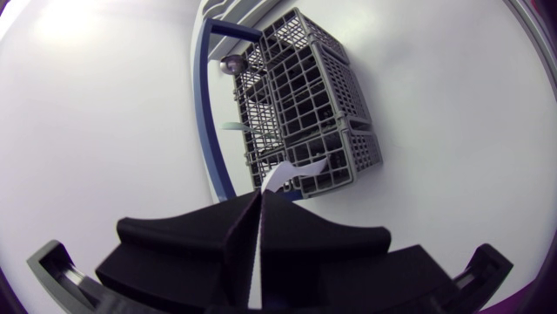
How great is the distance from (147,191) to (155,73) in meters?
0.462

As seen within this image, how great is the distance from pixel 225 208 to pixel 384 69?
10.99 inches

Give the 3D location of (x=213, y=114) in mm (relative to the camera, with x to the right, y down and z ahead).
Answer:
(-177, -86, 593)

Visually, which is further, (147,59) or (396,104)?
(147,59)

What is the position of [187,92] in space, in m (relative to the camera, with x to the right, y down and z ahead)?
(-0.336, -0.200, 0.735)

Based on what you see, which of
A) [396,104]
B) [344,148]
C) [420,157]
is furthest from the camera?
[396,104]

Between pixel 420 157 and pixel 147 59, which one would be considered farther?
pixel 147 59

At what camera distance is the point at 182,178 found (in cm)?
59.3

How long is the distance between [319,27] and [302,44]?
0.227 ft

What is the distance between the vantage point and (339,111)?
17.0cm

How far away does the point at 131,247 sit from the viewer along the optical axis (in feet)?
0.122

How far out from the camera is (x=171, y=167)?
1.909 ft

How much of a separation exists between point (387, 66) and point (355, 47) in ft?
0.209

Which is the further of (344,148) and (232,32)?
(232,32)

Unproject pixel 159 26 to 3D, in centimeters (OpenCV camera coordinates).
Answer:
(-55.6, -58.0, 75.3)

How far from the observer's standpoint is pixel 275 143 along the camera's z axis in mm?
238

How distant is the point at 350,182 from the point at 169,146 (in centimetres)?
60.0

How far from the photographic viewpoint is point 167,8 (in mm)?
832

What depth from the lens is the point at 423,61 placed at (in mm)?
193

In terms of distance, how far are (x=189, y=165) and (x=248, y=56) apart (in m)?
0.478

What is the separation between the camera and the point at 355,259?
0.126 ft

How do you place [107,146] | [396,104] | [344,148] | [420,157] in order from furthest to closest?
[107,146]
[396,104]
[420,157]
[344,148]

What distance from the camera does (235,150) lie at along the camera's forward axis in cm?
51.0
